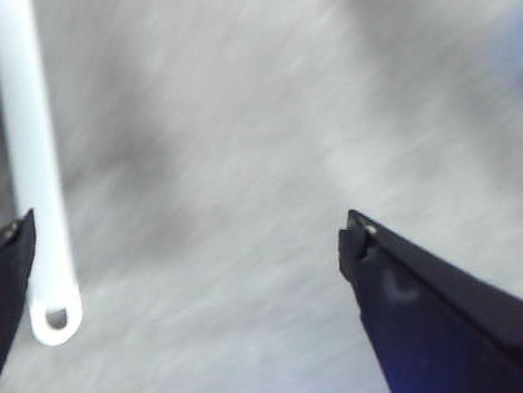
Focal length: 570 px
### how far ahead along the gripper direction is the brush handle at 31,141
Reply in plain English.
Around 11.8 cm forward.

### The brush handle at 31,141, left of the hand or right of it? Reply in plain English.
That's left.

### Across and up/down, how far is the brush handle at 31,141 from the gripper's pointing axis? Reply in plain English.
It's 7.0 cm left and 2.7 cm down in the gripper's frame.

